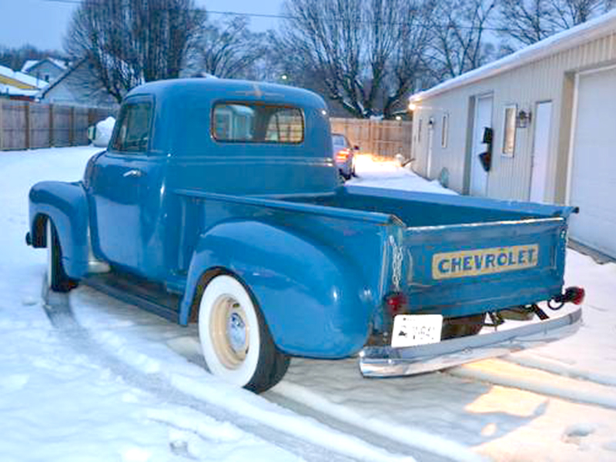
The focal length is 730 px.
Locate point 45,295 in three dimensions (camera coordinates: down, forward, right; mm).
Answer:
(606, 6887, -2480)

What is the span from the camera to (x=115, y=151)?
620 cm

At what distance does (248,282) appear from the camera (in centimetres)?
423

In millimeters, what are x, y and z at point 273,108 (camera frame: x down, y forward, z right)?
(-1028, 6152, -289)

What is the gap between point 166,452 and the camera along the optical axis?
3.56m

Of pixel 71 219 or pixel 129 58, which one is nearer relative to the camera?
pixel 71 219

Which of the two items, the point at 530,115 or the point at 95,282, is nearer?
the point at 95,282

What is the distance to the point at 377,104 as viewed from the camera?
55750 mm

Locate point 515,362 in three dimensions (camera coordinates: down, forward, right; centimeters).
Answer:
(95, 529, 150)

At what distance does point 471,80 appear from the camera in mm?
17969

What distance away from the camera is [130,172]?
5680 millimetres

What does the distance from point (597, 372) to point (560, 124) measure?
23.5 ft

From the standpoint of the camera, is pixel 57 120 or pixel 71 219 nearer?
pixel 71 219

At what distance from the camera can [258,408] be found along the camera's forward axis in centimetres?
417

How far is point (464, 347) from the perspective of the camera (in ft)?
13.1

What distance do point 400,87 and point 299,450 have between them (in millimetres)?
50752

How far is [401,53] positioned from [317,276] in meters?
51.0

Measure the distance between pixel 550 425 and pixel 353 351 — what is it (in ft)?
4.28

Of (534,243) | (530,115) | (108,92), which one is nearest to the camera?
(534,243)

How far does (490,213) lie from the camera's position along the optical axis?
5082 mm

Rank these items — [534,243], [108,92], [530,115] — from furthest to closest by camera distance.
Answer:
[108,92] → [530,115] → [534,243]

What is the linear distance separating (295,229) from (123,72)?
4780 centimetres

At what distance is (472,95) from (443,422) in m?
15.3
